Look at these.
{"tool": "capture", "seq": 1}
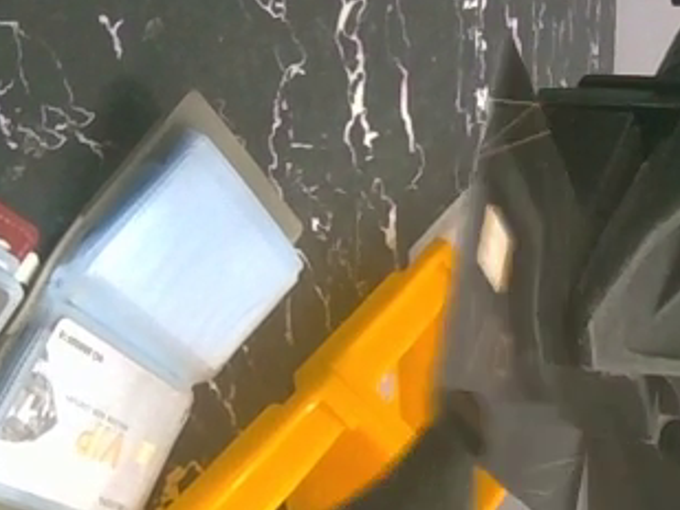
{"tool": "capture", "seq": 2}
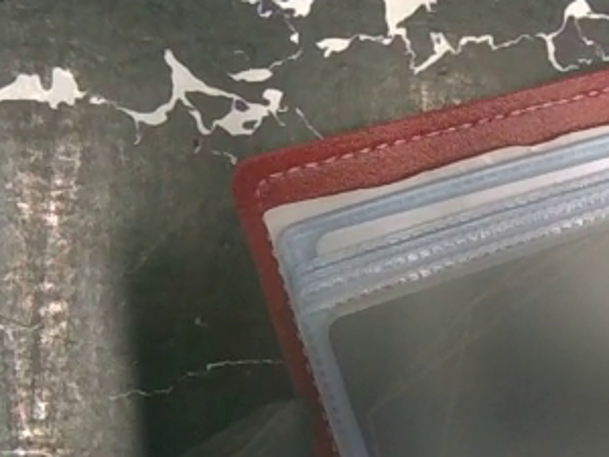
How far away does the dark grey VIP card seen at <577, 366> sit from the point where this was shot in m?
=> 0.145
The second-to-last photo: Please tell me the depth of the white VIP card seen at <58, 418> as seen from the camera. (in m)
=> 0.338
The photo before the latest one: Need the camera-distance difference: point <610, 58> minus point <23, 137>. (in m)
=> 0.525
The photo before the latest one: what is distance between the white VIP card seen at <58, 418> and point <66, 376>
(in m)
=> 0.015
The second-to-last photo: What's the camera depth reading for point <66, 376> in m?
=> 0.336
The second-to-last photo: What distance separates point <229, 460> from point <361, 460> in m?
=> 0.072
